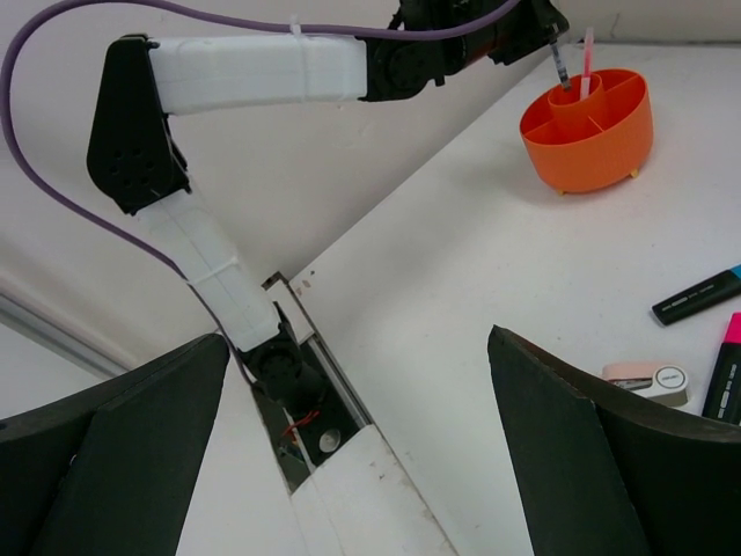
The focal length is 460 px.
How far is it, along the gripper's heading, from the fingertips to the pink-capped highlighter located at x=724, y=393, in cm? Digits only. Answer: 8.2
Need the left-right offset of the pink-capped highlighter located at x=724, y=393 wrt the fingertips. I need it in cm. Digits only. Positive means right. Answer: +28.8
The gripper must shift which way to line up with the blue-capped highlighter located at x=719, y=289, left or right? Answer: right
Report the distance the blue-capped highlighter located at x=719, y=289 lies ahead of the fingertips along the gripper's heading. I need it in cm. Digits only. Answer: 17.8
